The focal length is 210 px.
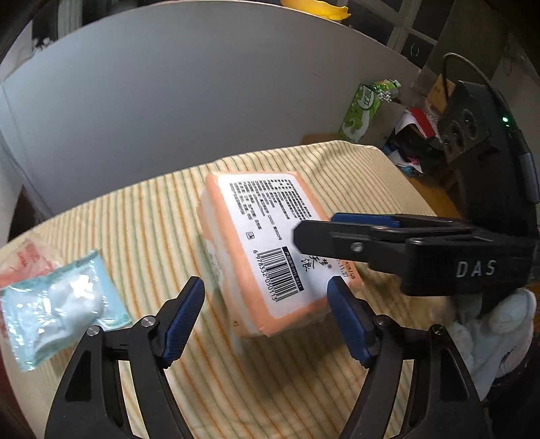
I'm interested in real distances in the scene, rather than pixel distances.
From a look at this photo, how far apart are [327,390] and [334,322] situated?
0.06 metres

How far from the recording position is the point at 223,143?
59.9cm

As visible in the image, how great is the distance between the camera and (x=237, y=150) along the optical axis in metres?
0.65

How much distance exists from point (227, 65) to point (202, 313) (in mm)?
515

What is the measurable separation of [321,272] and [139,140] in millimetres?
553

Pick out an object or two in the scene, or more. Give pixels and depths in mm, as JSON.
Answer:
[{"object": "orange tissue pack", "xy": [267, 243], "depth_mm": 118}, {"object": "striped cloth", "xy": [142, 220], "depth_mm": 164}]

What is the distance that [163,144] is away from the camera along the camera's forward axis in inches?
19.57

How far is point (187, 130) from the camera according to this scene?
497mm

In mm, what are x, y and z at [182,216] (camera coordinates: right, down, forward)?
(-74, -6, 173)

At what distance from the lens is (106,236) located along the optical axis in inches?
5.82

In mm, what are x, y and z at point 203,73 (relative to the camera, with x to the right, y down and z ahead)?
(-148, -356, 379)

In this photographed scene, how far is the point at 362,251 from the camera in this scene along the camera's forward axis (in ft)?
0.29

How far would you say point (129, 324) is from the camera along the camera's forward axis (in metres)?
0.12

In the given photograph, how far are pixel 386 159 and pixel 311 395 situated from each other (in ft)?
1.14

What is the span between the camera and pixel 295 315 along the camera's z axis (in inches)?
4.07

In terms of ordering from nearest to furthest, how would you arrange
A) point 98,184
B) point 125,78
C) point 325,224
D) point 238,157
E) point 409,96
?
1. point 325,224
2. point 238,157
3. point 125,78
4. point 98,184
5. point 409,96

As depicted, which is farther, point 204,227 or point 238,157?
point 238,157

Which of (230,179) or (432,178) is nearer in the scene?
(230,179)
